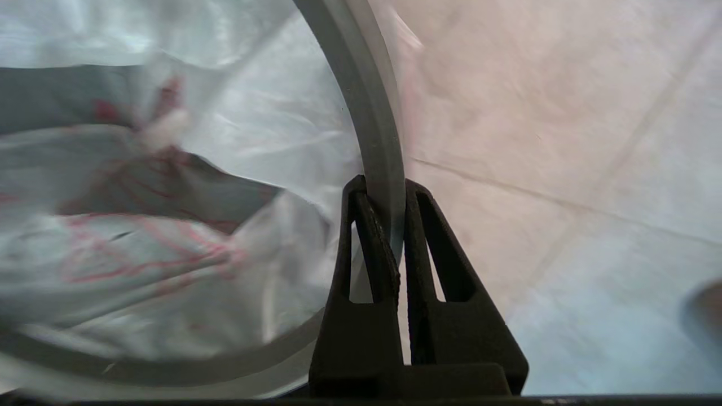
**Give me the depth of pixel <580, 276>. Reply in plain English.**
About 47.9 centimeters from the camera.

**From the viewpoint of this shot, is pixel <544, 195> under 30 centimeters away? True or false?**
false

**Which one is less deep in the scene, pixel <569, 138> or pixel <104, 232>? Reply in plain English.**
The nearer one is pixel <104, 232>.

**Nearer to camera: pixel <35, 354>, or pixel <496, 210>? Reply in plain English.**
It looks like pixel <35, 354> is nearer.

